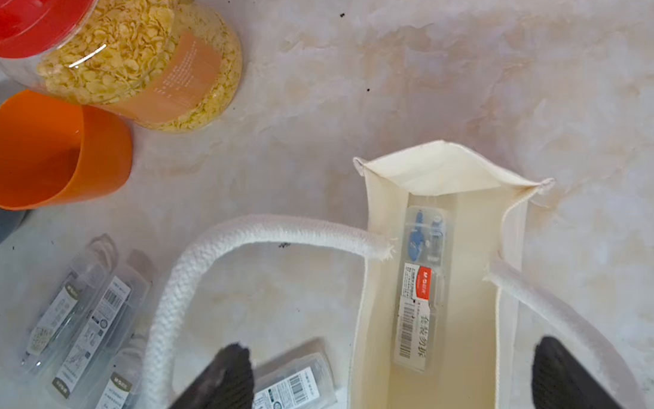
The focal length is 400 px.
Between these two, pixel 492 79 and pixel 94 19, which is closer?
pixel 94 19

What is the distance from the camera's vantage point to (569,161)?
34.2 centimetres

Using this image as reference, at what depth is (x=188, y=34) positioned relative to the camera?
1.197ft

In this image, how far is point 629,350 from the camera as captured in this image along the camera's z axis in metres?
0.321

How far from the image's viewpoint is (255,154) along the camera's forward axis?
1.459ft

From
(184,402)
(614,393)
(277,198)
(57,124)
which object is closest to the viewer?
(184,402)

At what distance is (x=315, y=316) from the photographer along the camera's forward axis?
16.15 inches

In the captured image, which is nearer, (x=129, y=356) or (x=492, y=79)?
(x=492, y=79)

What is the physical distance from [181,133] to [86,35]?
0.527ft

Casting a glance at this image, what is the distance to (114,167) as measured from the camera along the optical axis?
0.462 meters

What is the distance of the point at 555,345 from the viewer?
0.305 feet

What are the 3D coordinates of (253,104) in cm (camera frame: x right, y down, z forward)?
(-7.8, -10.5, 45.0)

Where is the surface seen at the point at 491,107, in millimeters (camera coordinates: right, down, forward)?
(162, -89, 368)

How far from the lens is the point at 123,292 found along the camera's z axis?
17.99 inches

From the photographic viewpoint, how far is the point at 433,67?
0.390 meters

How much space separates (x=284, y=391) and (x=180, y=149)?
0.845ft

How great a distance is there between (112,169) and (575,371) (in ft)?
1.533

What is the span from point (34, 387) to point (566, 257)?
54.1cm

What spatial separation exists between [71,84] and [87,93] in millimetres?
14

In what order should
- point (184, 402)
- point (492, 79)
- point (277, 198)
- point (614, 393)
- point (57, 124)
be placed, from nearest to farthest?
point (184, 402) < point (614, 393) < point (492, 79) < point (277, 198) < point (57, 124)

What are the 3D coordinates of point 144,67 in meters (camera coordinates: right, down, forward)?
(-0.145, -0.106, 0.343)

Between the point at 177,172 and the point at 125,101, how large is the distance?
0.118 meters
